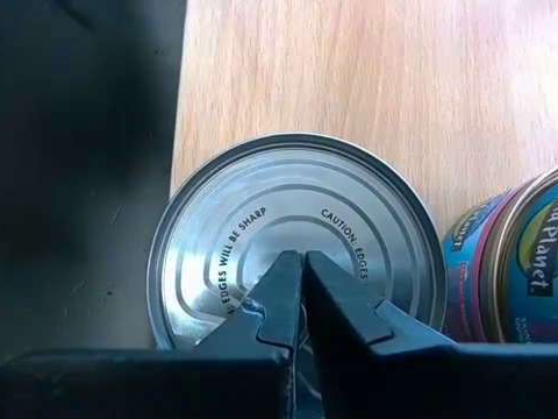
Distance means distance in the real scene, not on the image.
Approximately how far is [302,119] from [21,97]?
144mm

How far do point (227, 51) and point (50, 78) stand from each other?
10.1cm

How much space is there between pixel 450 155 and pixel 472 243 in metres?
0.049

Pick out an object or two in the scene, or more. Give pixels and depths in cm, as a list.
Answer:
- labelled tin (553,268): 8.2 cm
- silver lid (294,232): 11.3 cm

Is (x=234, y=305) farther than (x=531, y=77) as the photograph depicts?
No

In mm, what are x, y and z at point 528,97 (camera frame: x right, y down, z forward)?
(106, -47, 161)

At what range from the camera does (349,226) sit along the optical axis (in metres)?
0.114

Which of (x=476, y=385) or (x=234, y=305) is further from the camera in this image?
(x=234, y=305)

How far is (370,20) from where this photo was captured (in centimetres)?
16.3

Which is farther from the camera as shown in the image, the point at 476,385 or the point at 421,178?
the point at 421,178

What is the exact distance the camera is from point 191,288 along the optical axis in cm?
11.0

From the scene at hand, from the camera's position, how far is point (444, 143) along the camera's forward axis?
154mm

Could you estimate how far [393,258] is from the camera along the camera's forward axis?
0.113 metres

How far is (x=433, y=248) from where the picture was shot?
0.373 ft

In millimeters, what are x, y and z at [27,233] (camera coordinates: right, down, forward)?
(-119, 11, 175)

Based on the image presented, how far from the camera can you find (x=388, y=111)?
155 millimetres

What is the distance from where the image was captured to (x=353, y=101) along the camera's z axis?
0.508ft

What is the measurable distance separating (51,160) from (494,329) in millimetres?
195
